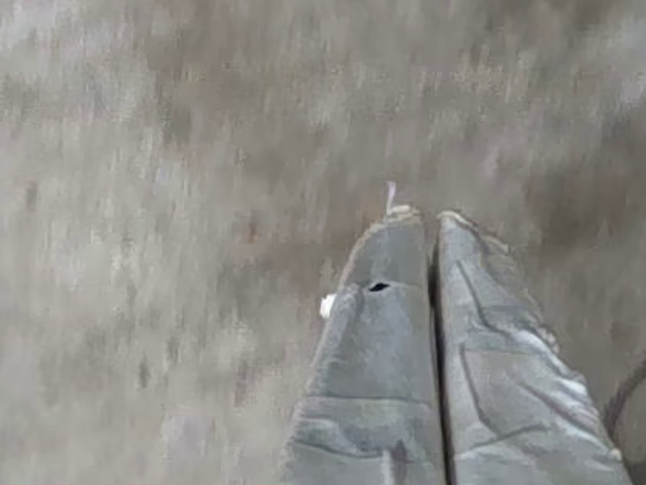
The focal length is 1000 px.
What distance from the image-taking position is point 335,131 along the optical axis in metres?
0.51

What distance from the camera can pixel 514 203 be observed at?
20.26 inches

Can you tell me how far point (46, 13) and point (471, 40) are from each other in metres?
0.22

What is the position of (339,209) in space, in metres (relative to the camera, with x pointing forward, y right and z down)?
(0.518, 0.009, -0.016)

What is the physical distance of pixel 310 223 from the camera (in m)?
0.52

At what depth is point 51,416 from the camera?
1.753 ft

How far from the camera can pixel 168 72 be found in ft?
1.68

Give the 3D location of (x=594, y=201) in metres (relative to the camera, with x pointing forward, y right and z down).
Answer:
(0.514, 0.140, -0.021)

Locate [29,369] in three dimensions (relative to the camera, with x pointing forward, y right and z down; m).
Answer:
(0.532, -0.157, 0.068)

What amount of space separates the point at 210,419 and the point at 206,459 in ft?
0.07

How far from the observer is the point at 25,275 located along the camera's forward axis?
527 millimetres

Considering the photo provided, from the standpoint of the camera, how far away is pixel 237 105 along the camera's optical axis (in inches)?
20.22

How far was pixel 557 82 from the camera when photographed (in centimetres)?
50.8

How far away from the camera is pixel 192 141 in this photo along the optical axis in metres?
0.52
